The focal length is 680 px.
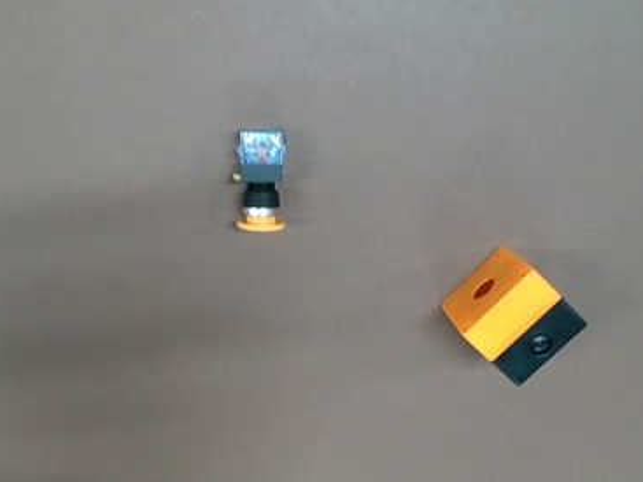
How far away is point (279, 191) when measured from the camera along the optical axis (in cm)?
55.1

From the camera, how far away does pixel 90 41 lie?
51.6 centimetres

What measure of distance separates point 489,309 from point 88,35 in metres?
0.364

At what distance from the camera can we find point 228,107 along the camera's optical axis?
1.750ft

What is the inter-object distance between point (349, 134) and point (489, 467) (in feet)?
1.086

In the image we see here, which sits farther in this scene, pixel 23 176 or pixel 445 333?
pixel 445 333

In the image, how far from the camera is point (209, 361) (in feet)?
1.902

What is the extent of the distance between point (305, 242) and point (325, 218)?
0.026m

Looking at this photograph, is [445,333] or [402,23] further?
[445,333]

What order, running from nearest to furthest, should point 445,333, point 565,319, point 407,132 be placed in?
point 565,319 → point 407,132 → point 445,333

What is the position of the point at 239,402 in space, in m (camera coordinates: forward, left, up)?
(0.590, 0.073, -0.143)

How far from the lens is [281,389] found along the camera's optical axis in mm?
590

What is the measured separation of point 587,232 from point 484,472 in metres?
0.236

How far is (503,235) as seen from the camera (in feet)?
1.875

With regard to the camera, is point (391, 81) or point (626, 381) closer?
point (391, 81)

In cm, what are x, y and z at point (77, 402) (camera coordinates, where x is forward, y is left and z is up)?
(58.0, 21.7, -14.3)

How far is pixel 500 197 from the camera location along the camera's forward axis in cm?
56.4

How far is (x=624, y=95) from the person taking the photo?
55.2 centimetres

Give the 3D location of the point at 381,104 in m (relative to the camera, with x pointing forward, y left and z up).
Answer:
(0.541, -0.045, 0.104)

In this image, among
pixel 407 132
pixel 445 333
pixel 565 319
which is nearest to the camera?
pixel 565 319

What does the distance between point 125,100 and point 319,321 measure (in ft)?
0.780

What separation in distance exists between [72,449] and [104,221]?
21.5 cm

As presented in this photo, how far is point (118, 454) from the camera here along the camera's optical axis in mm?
594
